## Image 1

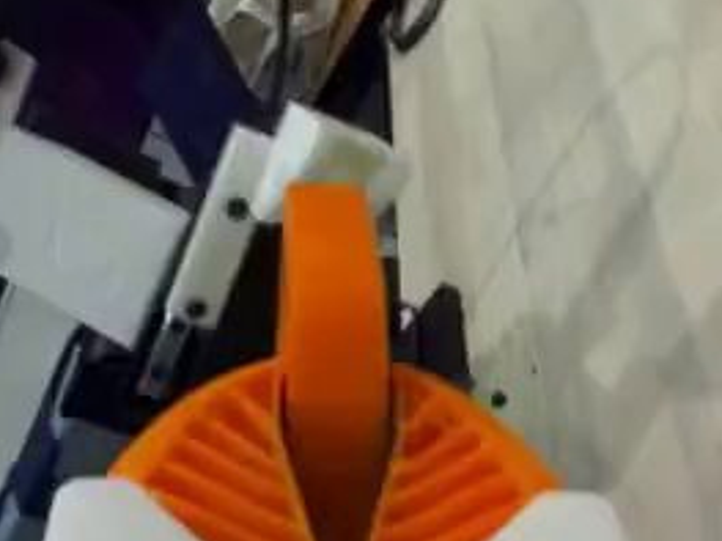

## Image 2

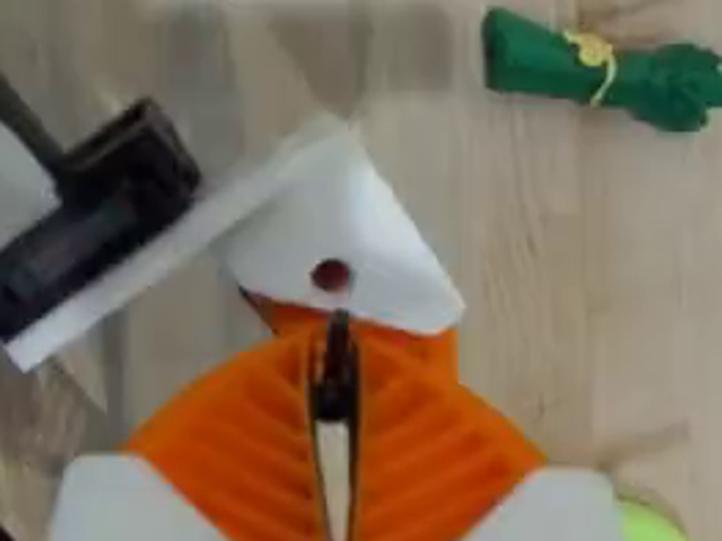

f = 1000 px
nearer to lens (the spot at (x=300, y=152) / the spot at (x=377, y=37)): spot at (x=300, y=152)
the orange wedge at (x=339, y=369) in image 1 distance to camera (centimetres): 17.9
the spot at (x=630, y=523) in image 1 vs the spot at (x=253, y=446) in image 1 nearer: spot at (x=253, y=446) in image 1
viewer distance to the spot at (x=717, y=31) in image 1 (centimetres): 46.3
